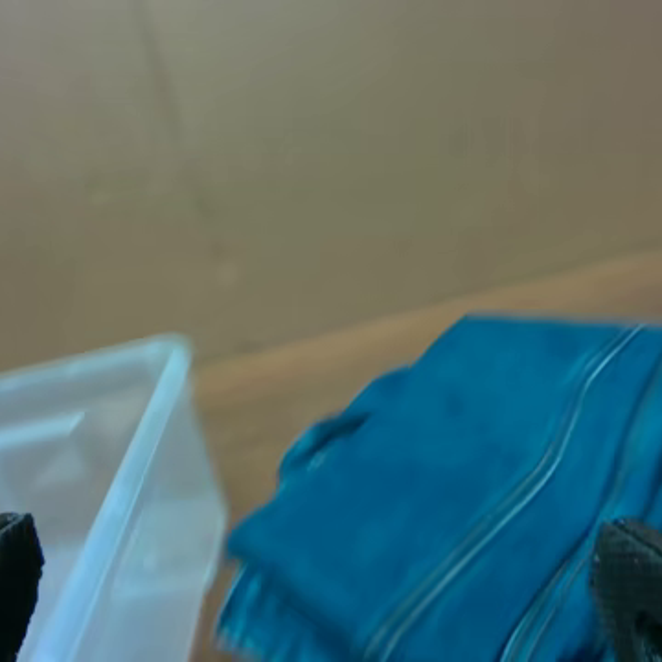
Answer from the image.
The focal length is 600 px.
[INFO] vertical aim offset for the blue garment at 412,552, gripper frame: 144 mm down
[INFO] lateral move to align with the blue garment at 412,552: 46 mm right
